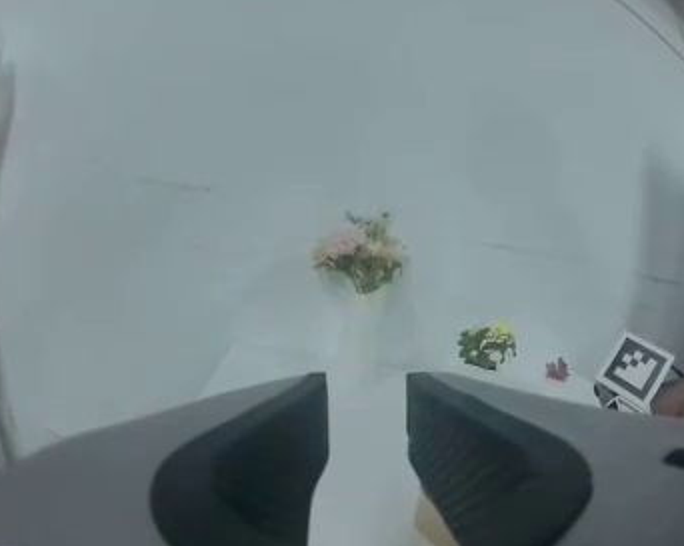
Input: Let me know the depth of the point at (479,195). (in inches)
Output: Somewhere near 23.8 inches.
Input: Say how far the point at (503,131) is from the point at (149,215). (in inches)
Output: It comes to 31.1 inches.
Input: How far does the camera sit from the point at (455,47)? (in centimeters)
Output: The point at (455,47) sits about 54.5 centimeters away.
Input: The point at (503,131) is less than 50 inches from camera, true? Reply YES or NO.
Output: YES
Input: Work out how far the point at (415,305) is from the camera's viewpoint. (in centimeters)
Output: Approximately 62.0 centimeters.
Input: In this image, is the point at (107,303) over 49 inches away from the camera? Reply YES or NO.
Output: NO
